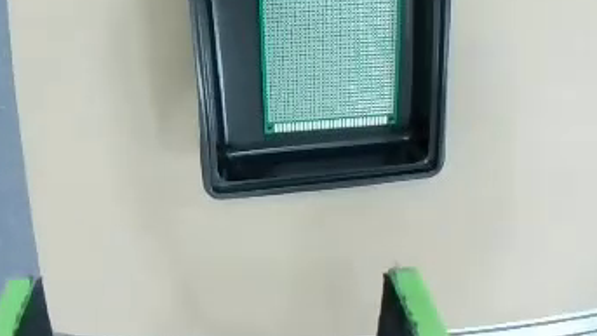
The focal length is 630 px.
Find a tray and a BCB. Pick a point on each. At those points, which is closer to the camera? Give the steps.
Tray: pixel (199, 16), depth ~ 30.9 cm
BCB: pixel (329, 26), depth ~ 34.6 cm
Comparison: 30.9 < 34.6
Answer: tray
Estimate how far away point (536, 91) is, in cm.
36.4
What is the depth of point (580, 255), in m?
0.42
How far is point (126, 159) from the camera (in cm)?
38.0
